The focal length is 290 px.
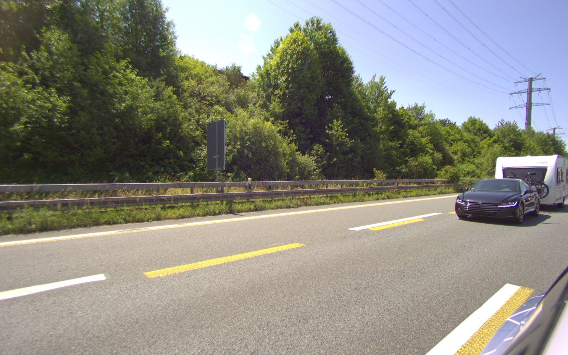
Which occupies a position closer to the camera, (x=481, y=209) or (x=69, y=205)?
(x=69, y=205)

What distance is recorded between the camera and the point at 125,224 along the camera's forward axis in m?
8.84

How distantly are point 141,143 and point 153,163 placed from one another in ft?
6.10

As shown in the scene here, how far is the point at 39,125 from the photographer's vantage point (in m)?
11.7

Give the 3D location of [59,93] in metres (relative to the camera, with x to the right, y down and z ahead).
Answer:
(-10.02, -3.54, 13.31)

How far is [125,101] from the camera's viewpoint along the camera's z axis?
1308 cm

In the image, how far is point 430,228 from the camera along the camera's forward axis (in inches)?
326

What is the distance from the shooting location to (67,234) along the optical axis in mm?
7394

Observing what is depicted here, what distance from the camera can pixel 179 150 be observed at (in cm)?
1565

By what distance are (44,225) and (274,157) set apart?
11.7m

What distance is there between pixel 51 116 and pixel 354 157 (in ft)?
63.8

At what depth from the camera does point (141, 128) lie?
1423 centimetres

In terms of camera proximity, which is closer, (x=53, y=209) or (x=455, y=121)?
(x=53, y=209)

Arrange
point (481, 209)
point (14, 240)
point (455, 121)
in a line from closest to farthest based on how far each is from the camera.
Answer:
point (14, 240), point (481, 209), point (455, 121)

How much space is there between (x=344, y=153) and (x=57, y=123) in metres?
19.8

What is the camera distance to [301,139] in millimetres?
27725

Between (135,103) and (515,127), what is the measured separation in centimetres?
8892

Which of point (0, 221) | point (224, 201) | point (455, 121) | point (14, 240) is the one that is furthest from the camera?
point (455, 121)

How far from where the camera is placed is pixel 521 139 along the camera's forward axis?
7170 cm

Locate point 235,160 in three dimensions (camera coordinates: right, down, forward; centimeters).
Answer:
(-266, -80, 1764)

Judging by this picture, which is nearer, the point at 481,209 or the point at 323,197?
the point at 481,209

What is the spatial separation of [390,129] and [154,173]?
83.8 feet

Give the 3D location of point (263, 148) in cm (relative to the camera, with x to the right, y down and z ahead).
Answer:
(-97, -145, 1701)
